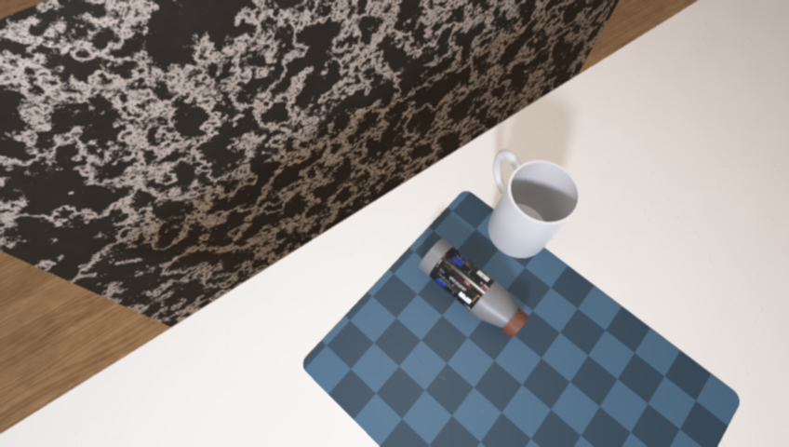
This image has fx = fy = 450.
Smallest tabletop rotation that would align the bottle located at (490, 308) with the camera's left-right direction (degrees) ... 42
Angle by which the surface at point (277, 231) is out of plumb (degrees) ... 0
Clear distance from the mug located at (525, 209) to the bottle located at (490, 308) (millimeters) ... 44
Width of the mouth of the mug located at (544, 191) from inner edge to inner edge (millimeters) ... 68
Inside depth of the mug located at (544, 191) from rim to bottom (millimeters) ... 95
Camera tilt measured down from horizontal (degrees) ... 66
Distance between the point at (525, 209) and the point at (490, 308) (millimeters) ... 149
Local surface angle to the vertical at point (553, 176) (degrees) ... 0
